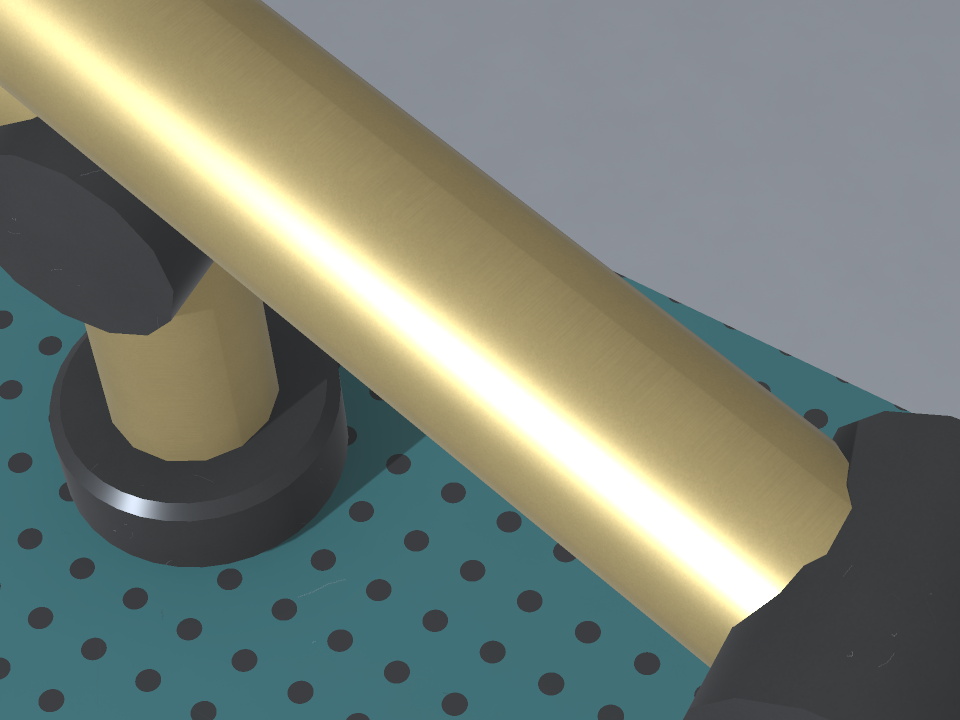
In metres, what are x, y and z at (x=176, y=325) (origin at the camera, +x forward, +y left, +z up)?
(0.768, 0.088, 0.010)

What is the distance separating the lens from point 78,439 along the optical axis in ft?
2.73

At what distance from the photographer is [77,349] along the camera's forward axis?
85.2cm

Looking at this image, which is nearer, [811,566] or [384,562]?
[811,566]

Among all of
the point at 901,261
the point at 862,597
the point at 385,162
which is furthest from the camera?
the point at 901,261

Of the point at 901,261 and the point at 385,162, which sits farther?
the point at 901,261

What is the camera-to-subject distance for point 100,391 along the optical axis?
2.762 ft

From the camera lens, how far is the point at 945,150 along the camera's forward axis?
6.063 ft

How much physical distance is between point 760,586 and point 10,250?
0.29m

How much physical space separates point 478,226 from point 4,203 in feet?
0.64

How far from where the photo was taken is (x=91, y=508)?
0.83m

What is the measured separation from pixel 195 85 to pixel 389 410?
29.1 centimetres

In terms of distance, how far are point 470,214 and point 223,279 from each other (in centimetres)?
20.0

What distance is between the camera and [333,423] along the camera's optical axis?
0.83 metres

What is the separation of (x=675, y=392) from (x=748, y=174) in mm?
1301

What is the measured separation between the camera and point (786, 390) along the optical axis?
872 mm

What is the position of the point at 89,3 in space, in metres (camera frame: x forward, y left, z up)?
(0.608, 0.090, 0.082)

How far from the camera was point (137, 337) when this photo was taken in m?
0.77

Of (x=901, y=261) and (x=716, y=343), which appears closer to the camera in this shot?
(x=716, y=343)

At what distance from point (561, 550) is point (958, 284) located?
0.99m

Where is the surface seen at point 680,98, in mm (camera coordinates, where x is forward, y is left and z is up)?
(1888, -143, 186)

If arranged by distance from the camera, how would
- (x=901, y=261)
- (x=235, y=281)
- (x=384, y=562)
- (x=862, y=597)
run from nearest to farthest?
(x=862, y=597), (x=235, y=281), (x=384, y=562), (x=901, y=261)

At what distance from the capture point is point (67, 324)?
902 mm
